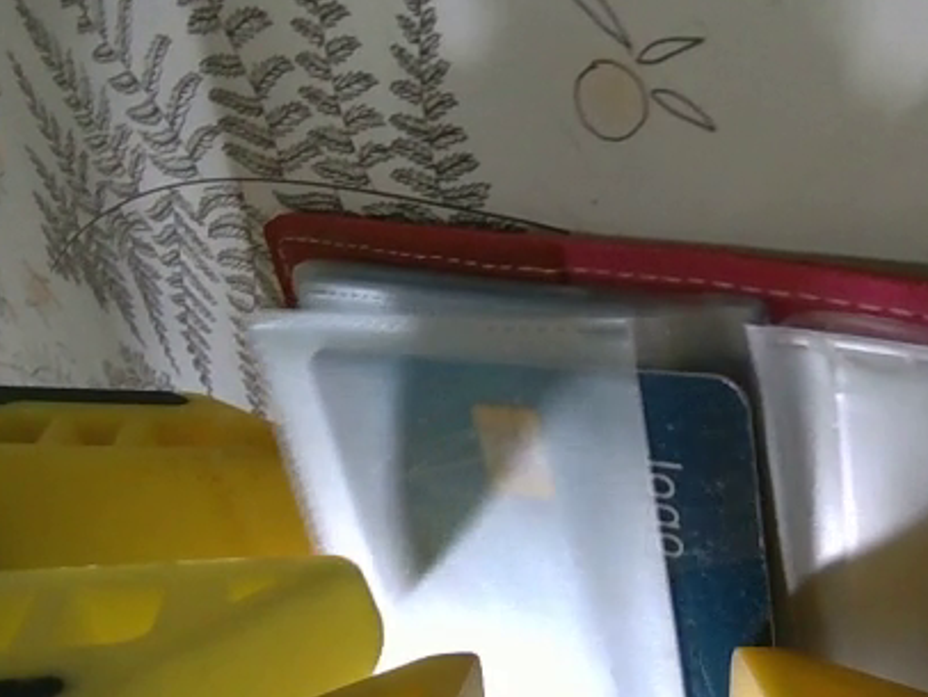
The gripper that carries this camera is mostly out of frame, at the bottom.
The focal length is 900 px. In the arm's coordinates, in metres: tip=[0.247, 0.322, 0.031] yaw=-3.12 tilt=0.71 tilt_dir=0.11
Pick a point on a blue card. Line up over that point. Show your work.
Blue card: at (707, 561)
Spot straight below the gripper: (664, 640)
Offset right in the image ~ 0.004 m
Offset up in the image ~ 0.013 m
Image right, in the arm's axes = (cos(yaw), sin(yaw)) = (cos(-3.12), sin(-3.12)) = (-1.000, -0.022)
Image up, in the arm's axes = (-sin(yaw), cos(yaw)) = (0.022, -1.000)
Move = offset right * image right + offset up * image up = 0.004 * (-1.000, -0.022) + 0.013 * (0.022, -1.000) = (-0.004, -0.013) m
New position = tip + move = (0.247, 0.322) + (-0.004, -0.013) = (0.243, 0.309) m
Distance to move = sqrt((-0.004)**2 + (-0.013)**2) = 0.014 m
Already lined up (within 0.02 m)? 0.014 < 0.02, so yes
